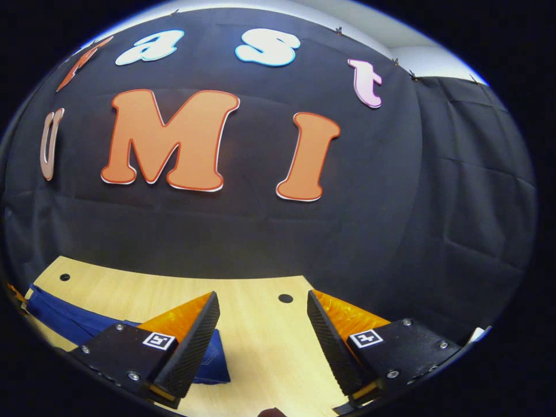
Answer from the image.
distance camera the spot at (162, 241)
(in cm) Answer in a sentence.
In this image, the depth of the spot at (162, 241) is roughly 49.2 cm.
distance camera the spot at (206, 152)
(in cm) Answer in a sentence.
In this image, the depth of the spot at (206, 152) is roughly 43.9 cm.
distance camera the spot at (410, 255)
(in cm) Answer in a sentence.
In this image, the depth of the spot at (410, 255) is roughly 66.8 cm.
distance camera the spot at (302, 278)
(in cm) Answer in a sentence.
In this image, the depth of the spot at (302, 278) is roughly 76.5 cm.
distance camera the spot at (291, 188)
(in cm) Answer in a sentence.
In this image, the depth of the spot at (291, 188) is roughly 57.3 cm.
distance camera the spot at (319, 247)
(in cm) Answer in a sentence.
In this image, the depth of the spot at (319, 247) is roughly 72.6 cm.
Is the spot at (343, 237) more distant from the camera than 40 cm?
Yes
